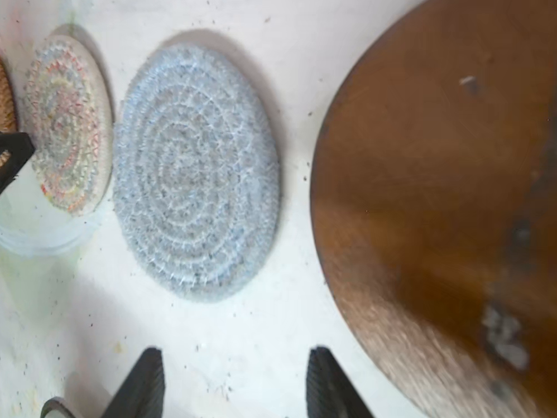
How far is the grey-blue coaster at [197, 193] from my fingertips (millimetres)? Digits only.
76
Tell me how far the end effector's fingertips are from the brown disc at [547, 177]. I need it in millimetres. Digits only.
83
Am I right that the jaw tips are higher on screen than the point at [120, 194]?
no
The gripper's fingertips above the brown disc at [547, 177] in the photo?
no
